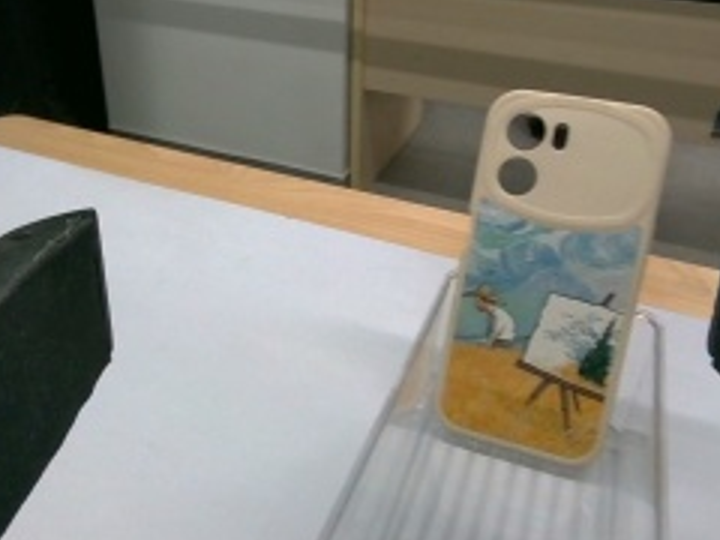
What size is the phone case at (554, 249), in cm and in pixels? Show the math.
Real size: about 16.4 cm
Opposite edges: (515, 448), (584, 101)
Size in the image = sqrt((584 - 515)^2 + (448 - 101)^2) = 354 px
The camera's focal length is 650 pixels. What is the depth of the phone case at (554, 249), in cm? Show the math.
Distance from the camera = focal length * real size / size in the image = 650 * 16.4 / 354 = 30.1 cm
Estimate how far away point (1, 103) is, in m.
1.60
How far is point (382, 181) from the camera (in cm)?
189.2
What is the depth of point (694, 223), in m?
1.73
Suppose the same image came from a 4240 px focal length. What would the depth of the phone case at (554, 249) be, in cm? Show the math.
Distance from the camera = focal length * real size / size in the image = 4240 * 16.4 / 354 = 196.4 cm
